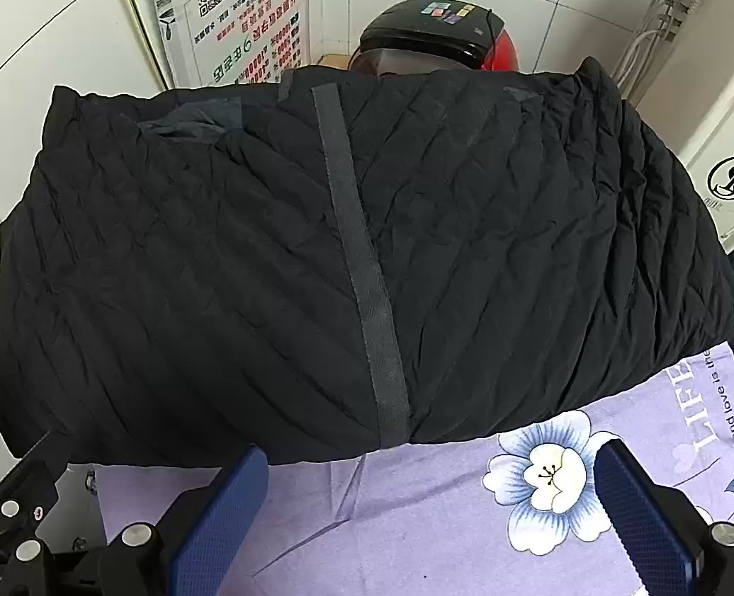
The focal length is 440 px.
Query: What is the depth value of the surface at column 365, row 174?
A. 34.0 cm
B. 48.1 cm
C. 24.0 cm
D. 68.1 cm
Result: C
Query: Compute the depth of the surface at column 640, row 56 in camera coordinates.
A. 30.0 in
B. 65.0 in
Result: A
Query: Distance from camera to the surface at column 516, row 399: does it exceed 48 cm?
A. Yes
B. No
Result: B
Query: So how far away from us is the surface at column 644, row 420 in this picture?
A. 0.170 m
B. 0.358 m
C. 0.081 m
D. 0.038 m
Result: B
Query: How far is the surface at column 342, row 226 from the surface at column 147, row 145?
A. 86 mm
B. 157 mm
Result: B
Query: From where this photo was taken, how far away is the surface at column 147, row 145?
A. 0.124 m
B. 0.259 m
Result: B
